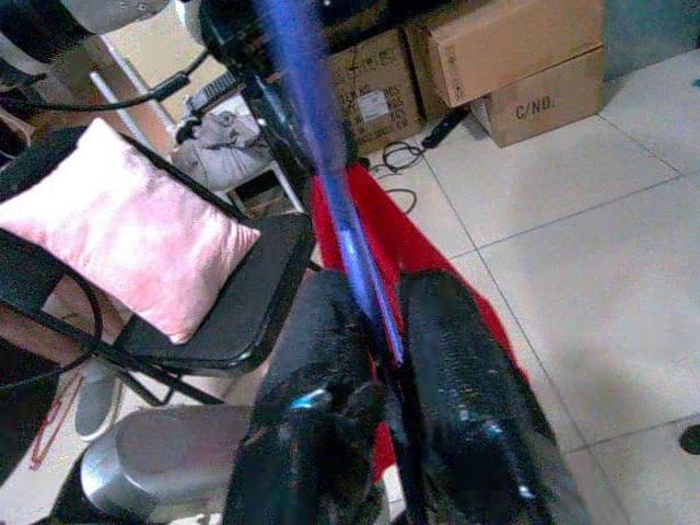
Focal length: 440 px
closest to lens, pixel 508,364 or the black chair located at 235,316: pixel 508,364
the pink cushion located at 119,223 distance to camera (cm): 82.3
viewer distance to pixel 199,348 (cm): 84.9
lens-to-pixel 667,160 distance (cm): 111.8
pixel 173,430 distance from viewpoint (cm): 36.8
camera proximity pixel 667,411 vs pixel 327,310: pixel 327,310
pixel 606,501 range from camera (cm): 72.9
